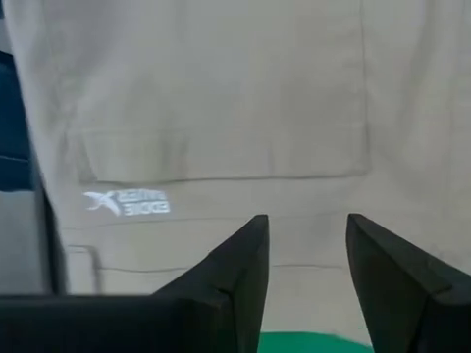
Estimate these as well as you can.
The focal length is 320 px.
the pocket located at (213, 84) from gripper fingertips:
0.094 meters
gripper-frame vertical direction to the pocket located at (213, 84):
up
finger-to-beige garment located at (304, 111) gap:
0.075 meters
